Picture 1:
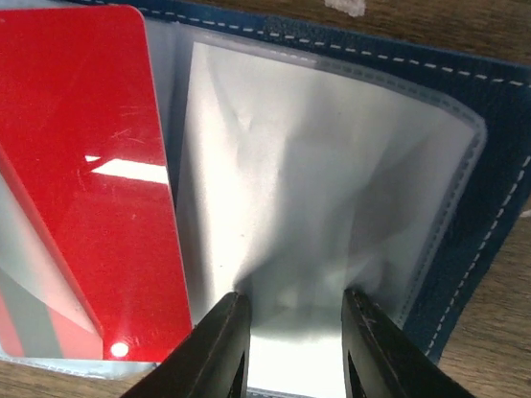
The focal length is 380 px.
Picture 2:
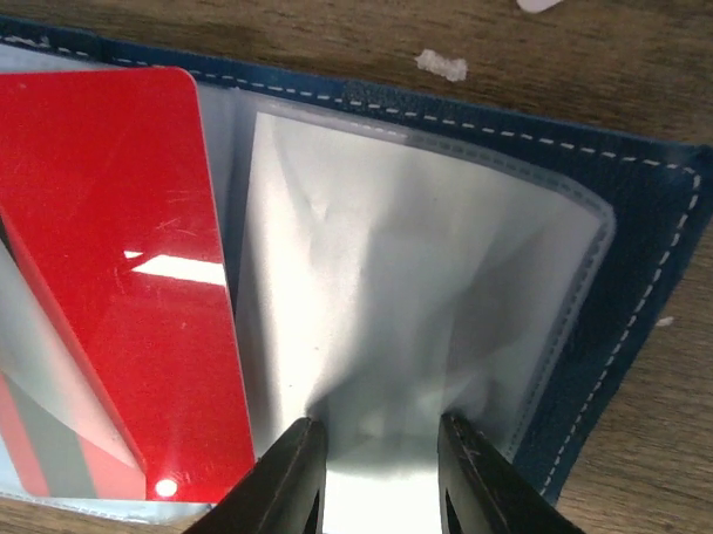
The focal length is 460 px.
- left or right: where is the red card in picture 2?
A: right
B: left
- B: left
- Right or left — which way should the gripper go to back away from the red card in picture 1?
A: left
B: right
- B: right
